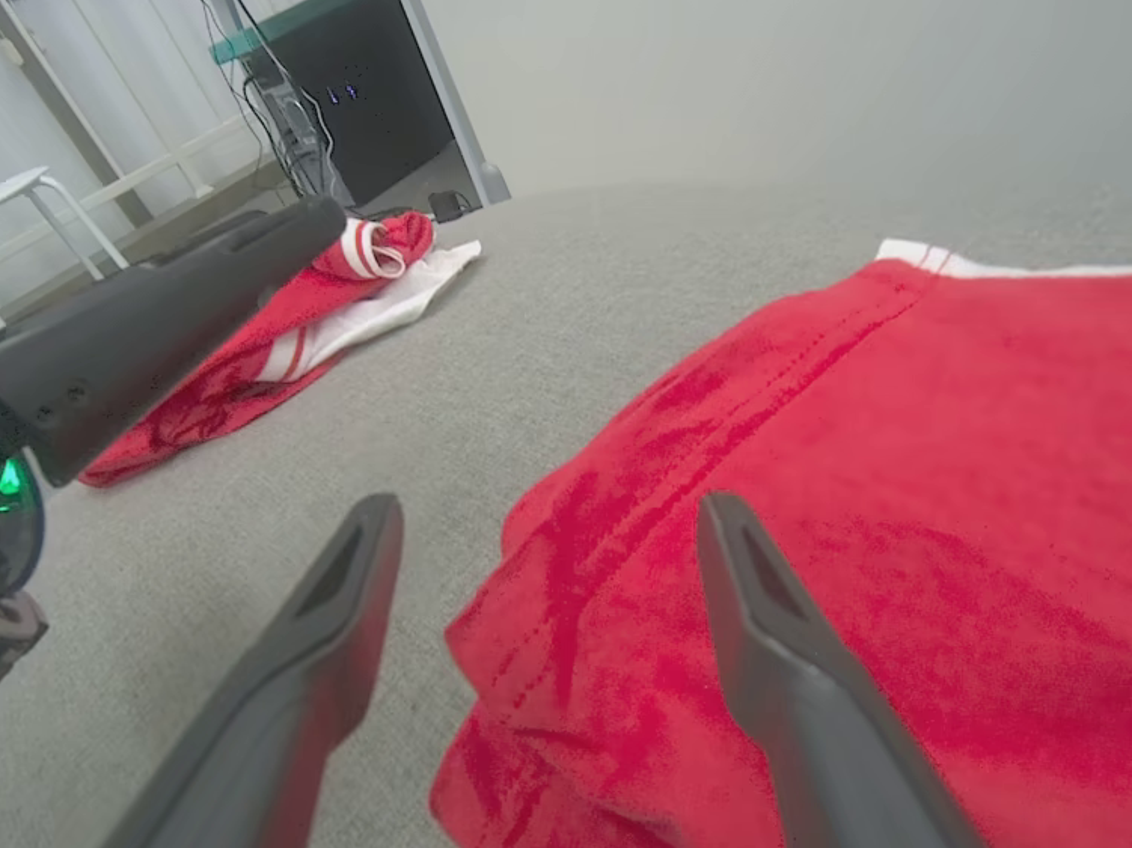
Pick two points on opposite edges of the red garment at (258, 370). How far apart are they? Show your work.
Actual span ≈ 19.6 cm
Endpoints: (163, 460), (424, 214)
Apparent span = √((424 − 163)² + (460 − 214)²) = 359 px
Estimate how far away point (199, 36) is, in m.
2.736
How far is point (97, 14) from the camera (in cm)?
257.7
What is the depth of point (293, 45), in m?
1.986
